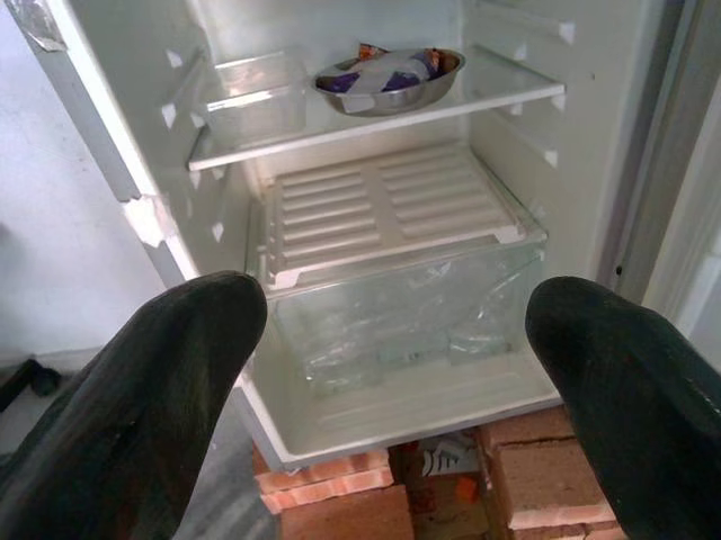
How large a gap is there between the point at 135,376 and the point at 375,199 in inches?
22.04

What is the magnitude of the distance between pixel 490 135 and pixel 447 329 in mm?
276

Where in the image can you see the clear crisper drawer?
[393,315]

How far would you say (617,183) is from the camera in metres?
0.406

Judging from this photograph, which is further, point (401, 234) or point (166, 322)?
point (401, 234)

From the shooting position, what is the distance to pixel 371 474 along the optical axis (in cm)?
70.4

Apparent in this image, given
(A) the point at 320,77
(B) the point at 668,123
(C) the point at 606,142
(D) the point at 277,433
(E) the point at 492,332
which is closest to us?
(B) the point at 668,123

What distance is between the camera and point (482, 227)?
52.9 cm

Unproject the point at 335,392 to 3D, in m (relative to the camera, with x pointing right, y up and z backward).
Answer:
(-0.042, -0.181, -0.679)

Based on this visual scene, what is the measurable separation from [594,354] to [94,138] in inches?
13.47

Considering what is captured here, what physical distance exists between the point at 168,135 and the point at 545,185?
0.397 meters

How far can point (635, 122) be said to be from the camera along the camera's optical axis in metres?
0.371

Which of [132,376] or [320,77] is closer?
[132,376]

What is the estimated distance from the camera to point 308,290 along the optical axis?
1.749 feet

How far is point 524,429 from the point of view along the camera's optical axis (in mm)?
647

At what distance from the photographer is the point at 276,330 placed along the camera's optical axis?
0.594 meters

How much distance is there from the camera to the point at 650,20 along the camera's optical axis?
332 mm

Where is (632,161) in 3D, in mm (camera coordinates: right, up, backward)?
(228, 92, -388)
